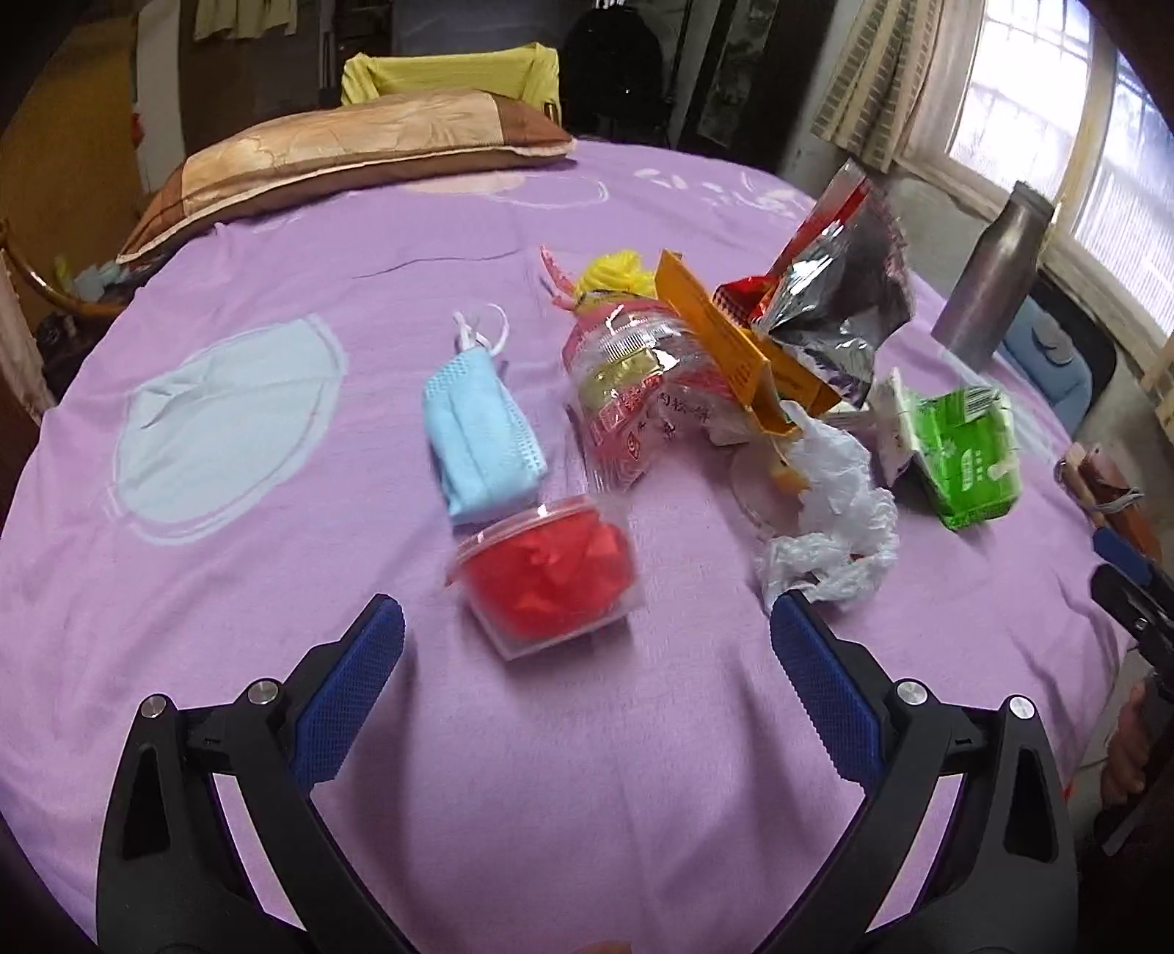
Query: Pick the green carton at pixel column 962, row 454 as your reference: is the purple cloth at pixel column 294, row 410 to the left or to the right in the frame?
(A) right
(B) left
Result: B
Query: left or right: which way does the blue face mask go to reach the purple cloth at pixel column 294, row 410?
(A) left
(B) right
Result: A
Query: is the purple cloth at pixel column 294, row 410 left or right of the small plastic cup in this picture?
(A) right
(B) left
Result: B
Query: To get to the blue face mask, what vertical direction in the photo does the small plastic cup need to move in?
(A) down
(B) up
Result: B
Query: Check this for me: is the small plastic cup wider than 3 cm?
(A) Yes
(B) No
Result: A
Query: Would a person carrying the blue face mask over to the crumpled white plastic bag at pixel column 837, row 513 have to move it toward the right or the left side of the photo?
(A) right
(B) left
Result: A
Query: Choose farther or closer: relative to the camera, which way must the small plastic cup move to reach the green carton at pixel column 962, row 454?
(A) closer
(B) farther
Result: B
